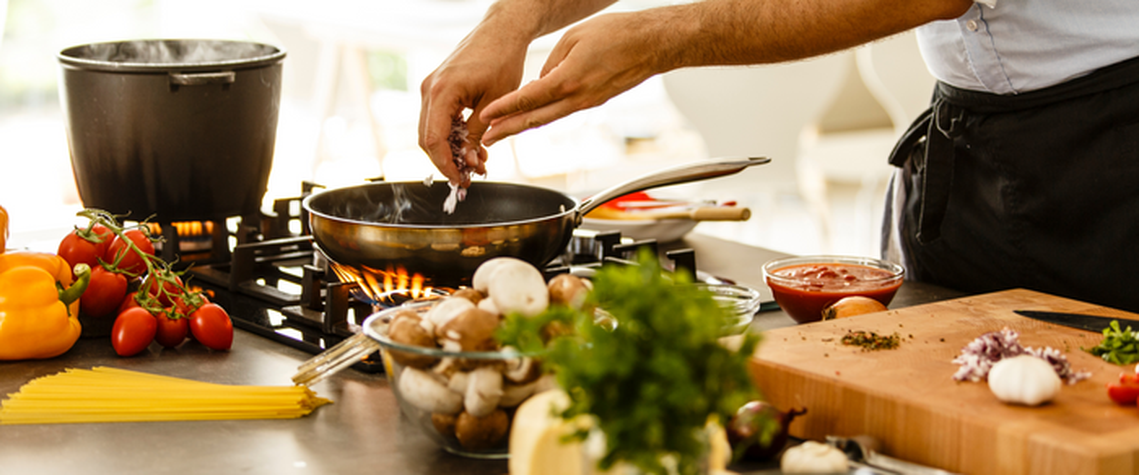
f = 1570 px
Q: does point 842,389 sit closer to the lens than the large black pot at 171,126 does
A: Yep.
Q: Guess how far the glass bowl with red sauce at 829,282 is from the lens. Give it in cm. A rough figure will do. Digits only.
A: 151
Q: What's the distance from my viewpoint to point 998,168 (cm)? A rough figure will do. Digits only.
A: 172
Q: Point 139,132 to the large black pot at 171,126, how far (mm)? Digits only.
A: 35
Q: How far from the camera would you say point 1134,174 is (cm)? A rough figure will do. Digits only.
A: 161
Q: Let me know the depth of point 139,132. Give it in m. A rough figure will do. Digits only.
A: 1.69
